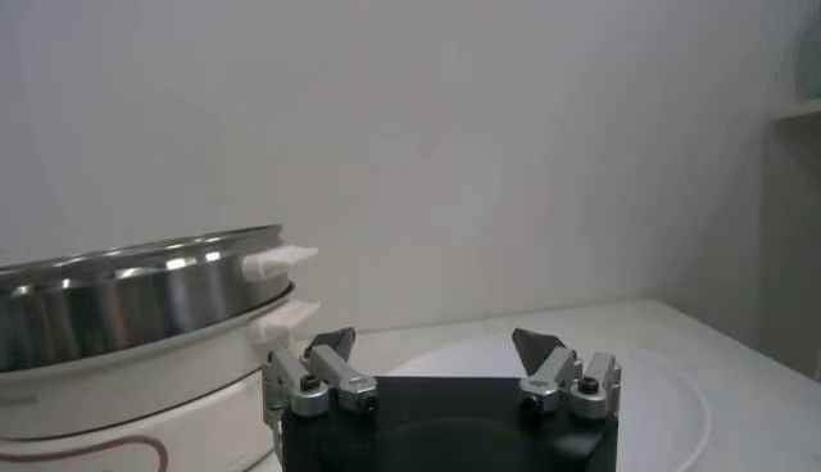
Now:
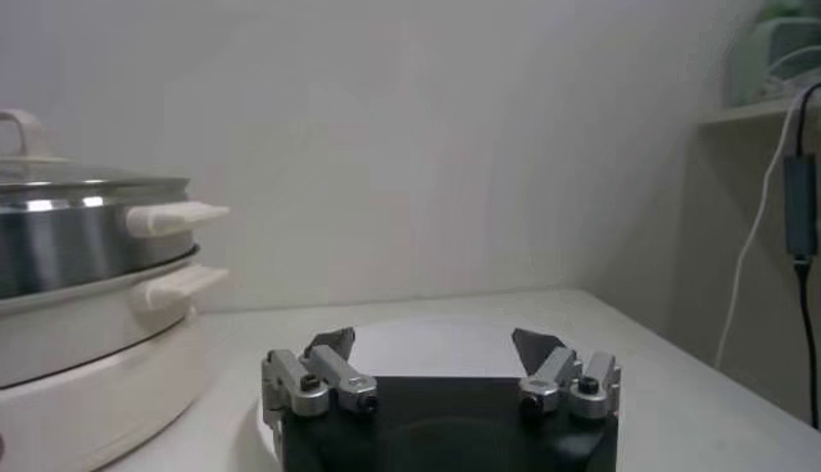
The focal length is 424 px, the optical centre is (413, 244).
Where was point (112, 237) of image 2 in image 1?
[230, 284]
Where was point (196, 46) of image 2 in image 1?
[273, 103]
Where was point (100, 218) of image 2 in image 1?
[219, 269]
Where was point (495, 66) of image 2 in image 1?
[547, 88]
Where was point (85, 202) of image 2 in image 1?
[207, 257]
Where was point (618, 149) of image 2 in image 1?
[682, 155]
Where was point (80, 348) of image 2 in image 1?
[212, 377]
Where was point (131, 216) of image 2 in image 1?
[246, 264]
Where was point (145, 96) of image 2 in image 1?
[233, 151]
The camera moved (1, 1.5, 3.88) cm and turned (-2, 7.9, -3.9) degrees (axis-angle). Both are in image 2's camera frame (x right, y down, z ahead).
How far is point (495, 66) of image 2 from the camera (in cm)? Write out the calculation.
Same point in image 1: (547, 88)
Lens distortion: small
Without the rotation = (547, 88) rotated by (2, -7.9, 3.9) degrees = (497, 84)
Parallax in y = 84 − 66 = 18 px
Pixels from centre = 84 − 244 = -160 px
Depth = (focal length × move down − pixels from centre × move ahead) / parallax = (424 × 1.5 − (-160) × 3.88) / 18 = (636 − (-620.8)) / 18 = 1256.8 / 18 = 69.8 cm
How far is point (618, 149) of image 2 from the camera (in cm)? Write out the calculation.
Same point in image 1: (682, 155)
Lens distortion: small
Without the rotation = (682, 155) rotated by (2, -7.9, 3.9) degrees = (613, 162)
Parallax in y = 162 − 149 = 13 px
Pixels from centre = 162 − 244 = -82 px
Depth = (focal length × move down − pixels from centre × move ahead) / parallax = (424 × 1.5 − (-82) × 3.88) / 13 = (636 − (-318.16)) / 13 = 954.16 / 13 = 73.4 cm
